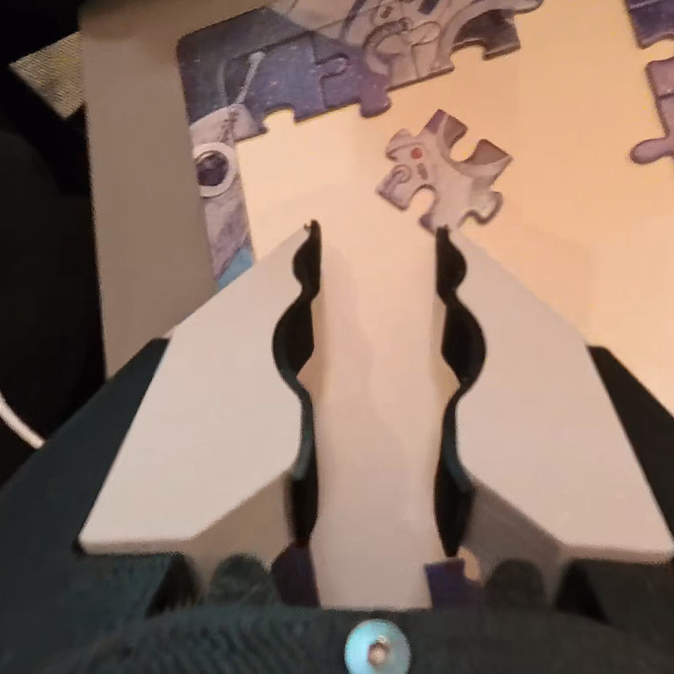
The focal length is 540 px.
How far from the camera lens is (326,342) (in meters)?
0.166

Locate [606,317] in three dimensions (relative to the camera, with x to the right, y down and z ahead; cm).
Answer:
(7.4, -0.7, 14.2)

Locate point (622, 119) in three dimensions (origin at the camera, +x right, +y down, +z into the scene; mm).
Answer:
(81, -62, 141)

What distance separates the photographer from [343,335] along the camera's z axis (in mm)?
164

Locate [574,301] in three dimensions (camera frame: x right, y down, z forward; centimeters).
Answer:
(6.6, -1.1, 14.4)

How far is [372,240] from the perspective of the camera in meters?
0.162

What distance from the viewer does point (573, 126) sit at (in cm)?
14.5

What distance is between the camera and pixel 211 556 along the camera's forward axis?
0.068m

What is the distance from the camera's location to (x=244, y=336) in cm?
9.6

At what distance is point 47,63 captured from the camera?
0.590m

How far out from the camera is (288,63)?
17.2 cm

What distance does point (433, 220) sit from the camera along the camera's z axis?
6.17 inches
